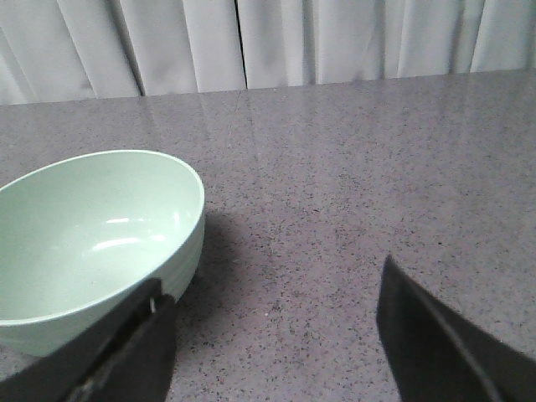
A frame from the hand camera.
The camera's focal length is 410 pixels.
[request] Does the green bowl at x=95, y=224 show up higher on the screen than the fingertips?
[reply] Yes.
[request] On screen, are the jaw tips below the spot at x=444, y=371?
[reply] No.
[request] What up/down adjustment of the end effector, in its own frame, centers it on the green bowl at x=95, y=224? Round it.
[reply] Down by 4 in.
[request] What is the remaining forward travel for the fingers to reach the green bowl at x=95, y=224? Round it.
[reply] 11 in.
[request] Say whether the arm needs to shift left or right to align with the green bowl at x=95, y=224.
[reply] Left.
